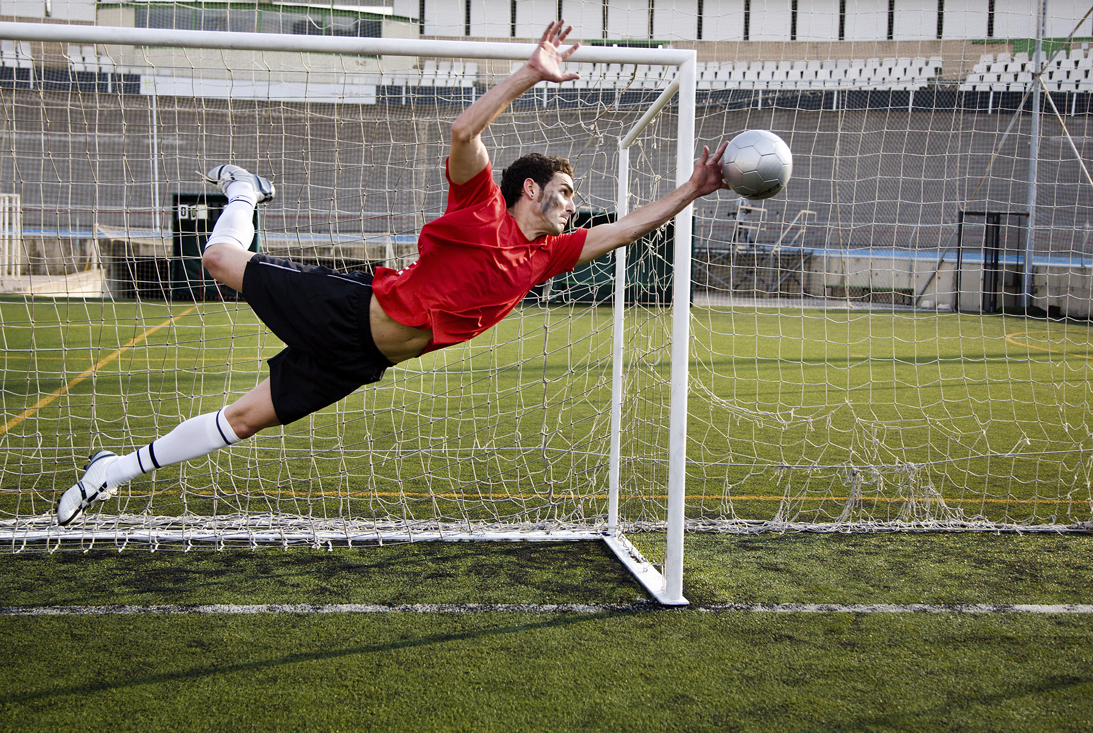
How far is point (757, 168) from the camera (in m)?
2.969
